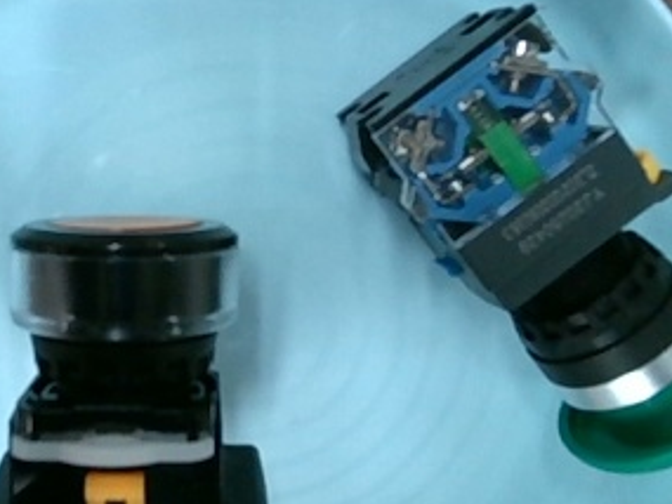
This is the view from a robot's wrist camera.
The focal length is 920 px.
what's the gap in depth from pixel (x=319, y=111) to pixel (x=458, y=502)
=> Just about 3 centimetres.
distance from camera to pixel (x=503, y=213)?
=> Its depth is about 15 centimetres.
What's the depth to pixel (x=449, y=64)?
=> It's about 15 centimetres away.
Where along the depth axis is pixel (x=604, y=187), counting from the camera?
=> Roughly 15 centimetres.
